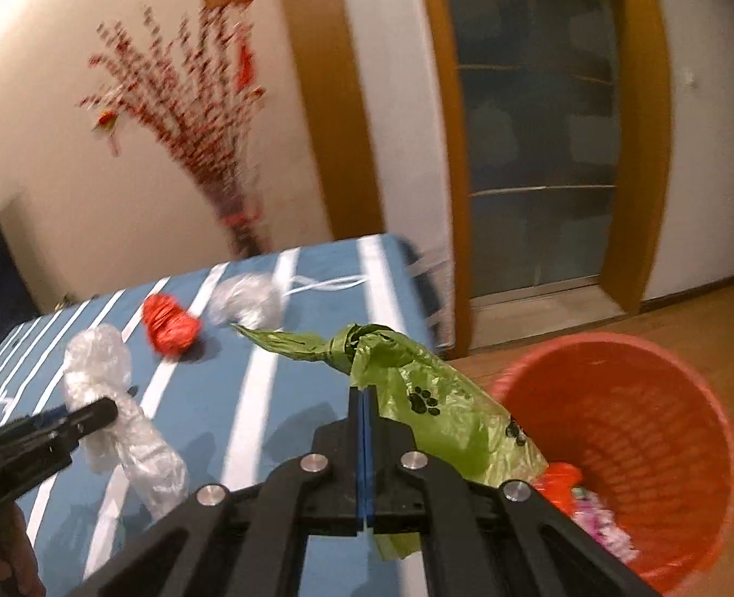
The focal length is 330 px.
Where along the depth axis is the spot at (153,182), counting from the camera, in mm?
817 millimetres.
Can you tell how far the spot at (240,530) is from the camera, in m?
0.058 metres.
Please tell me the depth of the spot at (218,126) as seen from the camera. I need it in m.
0.499 metres.
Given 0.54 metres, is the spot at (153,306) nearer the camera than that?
Yes.
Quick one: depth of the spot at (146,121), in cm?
41.7 centimetres.
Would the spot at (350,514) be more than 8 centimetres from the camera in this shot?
No.
